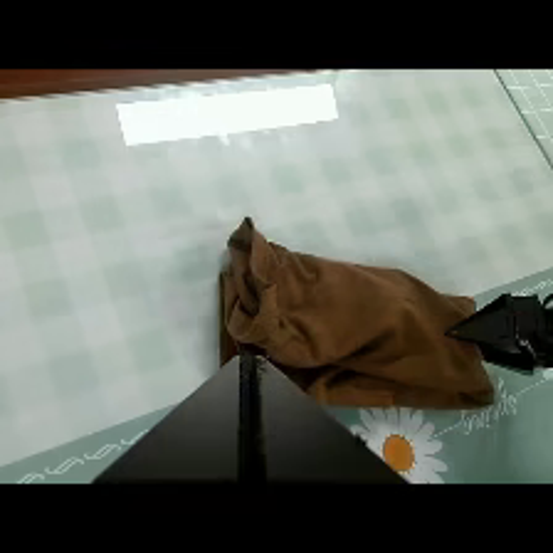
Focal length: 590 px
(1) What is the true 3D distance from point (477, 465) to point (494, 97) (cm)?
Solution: About 59.1 centimetres
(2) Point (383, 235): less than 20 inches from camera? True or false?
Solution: False
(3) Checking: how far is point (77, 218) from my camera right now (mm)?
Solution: About 610 millimetres
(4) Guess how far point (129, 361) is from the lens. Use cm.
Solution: About 57.2 centimetres
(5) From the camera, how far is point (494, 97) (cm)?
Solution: About 94.8 centimetres
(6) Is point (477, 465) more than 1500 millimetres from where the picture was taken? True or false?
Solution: False
